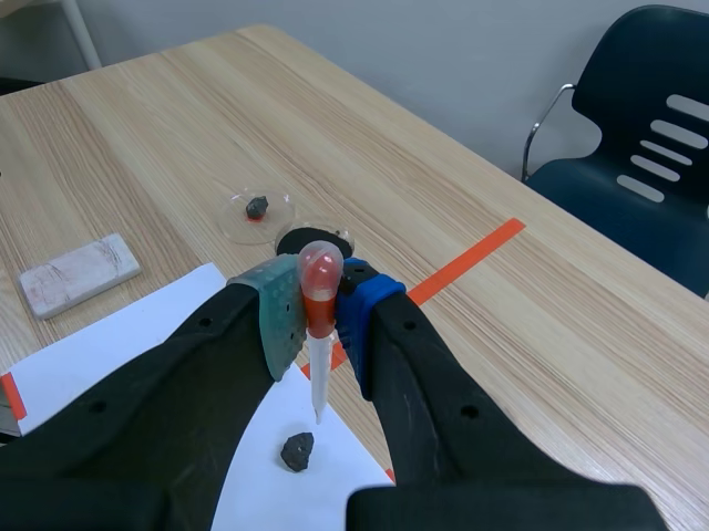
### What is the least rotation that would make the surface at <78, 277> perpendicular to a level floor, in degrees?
about 88°

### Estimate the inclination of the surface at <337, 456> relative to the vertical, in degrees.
about 90°

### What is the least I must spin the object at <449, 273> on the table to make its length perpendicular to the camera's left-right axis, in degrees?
about 48°

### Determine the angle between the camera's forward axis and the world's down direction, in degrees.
about 38°

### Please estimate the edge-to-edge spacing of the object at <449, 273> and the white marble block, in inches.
about 11.1 in

